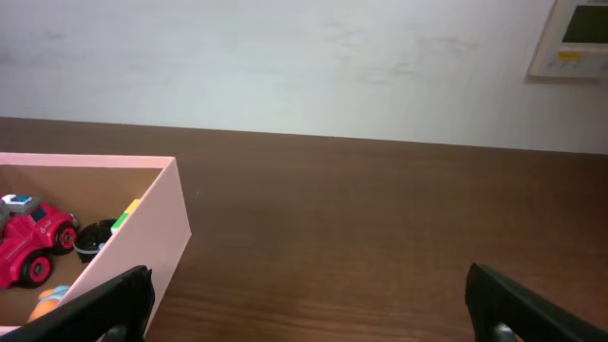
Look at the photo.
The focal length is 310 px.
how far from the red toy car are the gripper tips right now The fingertips are 32.6 cm from the red toy car.
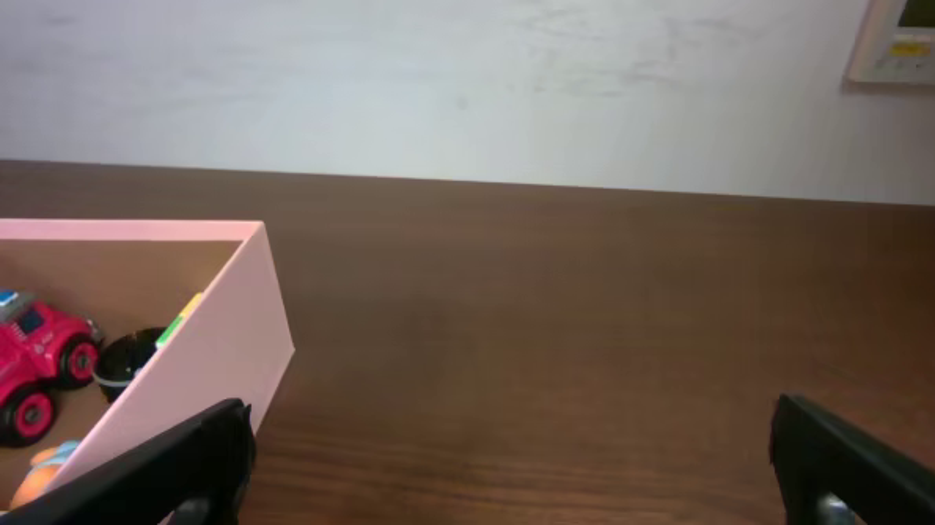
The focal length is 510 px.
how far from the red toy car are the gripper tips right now The fingertips are 33.7 cm from the red toy car.
